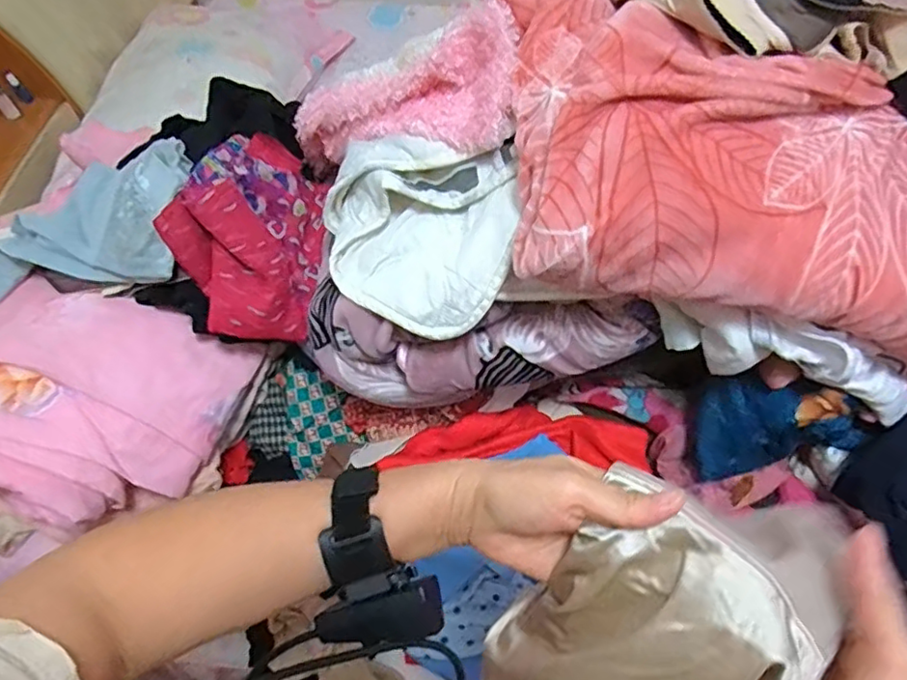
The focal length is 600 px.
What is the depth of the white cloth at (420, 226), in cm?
58.5
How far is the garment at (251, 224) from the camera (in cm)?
71.3
